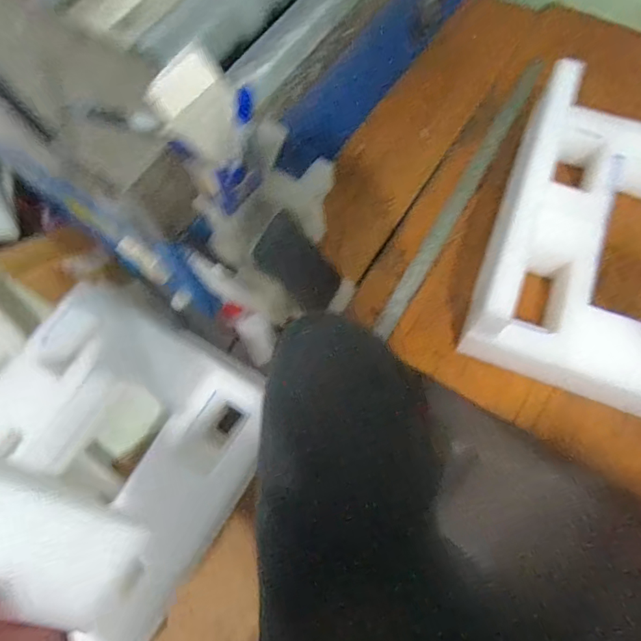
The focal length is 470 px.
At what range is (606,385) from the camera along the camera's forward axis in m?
0.603

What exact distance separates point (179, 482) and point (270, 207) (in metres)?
0.426

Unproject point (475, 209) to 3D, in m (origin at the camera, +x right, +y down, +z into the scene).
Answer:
(0.251, -0.179, 0.754)

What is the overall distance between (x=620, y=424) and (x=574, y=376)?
81 millimetres

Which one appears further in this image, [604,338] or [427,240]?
[427,240]

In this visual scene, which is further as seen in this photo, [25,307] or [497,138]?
[25,307]

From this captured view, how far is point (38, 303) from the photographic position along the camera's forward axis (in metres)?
1.044

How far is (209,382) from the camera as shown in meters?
0.740

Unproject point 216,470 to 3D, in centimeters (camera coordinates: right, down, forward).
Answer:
(-16.1, 23.2, 72.2)

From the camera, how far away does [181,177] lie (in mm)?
471

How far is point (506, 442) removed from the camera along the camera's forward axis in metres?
0.783

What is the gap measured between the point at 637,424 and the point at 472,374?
20.8 cm

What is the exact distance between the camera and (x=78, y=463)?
2.922 feet

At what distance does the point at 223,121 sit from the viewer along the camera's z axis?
46.1 cm

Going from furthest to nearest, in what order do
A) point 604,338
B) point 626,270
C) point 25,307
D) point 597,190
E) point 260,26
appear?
point 25,307 → point 626,270 → point 597,190 → point 604,338 → point 260,26

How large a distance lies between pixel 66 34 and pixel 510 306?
0.584 m

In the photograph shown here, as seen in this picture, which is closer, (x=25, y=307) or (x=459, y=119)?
(x=459, y=119)

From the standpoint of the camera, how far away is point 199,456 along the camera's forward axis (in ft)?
2.343

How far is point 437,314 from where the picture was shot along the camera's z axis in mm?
672

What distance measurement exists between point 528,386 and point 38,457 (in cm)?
72.7

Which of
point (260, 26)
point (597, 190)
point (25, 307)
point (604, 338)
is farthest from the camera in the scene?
point (25, 307)

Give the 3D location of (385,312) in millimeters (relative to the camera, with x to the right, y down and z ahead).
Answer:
(94, -12, 679)

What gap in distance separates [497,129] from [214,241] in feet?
1.785
